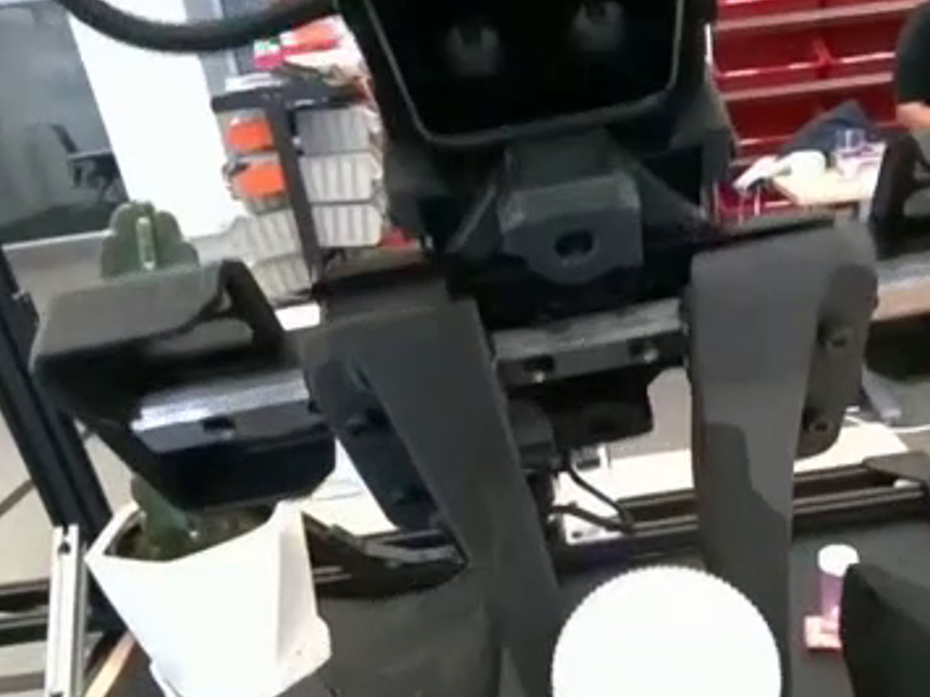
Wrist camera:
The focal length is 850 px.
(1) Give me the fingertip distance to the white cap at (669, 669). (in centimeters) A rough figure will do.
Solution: 1 cm
